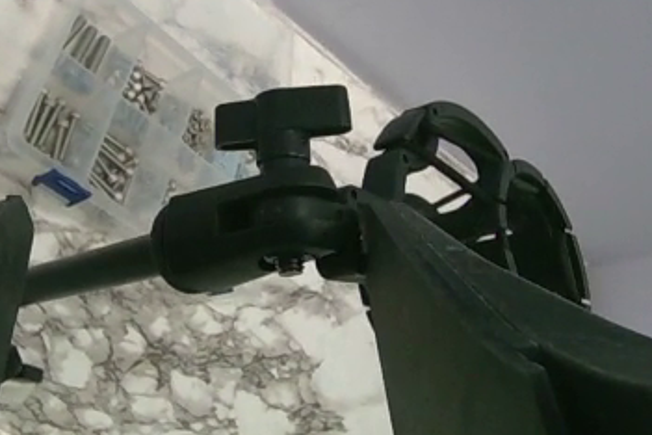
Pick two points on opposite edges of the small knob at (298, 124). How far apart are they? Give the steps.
True span: about 2.8 cm
Edge pixels: (216, 135), (349, 118)
Span in the image = sqrt((349 - 216)^2 + (135 - 118)^2) = 134 px
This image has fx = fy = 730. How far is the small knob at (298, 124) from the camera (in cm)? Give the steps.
Depth = focal length * true span / span in the image = 730 * 2.8 / 134 = 15.3 cm
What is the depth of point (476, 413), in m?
0.09
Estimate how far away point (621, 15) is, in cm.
61.9
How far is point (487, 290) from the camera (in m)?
0.10
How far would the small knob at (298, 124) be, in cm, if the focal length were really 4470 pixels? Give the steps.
Depth = focal length * true span / span in the image = 4470 * 2.8 / 134 = 93.4 cm
